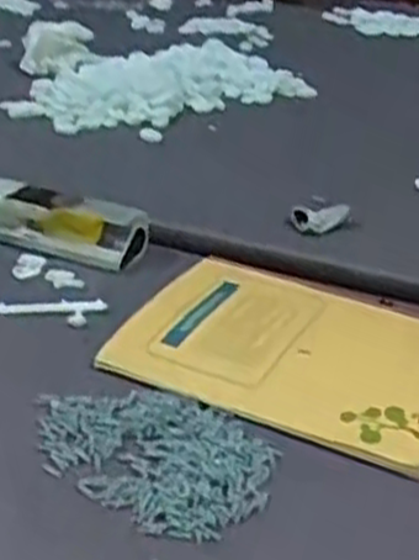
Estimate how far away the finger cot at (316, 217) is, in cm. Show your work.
Edge pixels: (289, 219), (348, 217)
Physical span ≈ 4.5 cm
Span in the image = √((348 - 289)² + (219 - 217)²) = 59 px
Focal length ≈ 920 px
Depth = focal length × physical span / span in the image = 920 × 4.5 / 59 = 70.2 cm
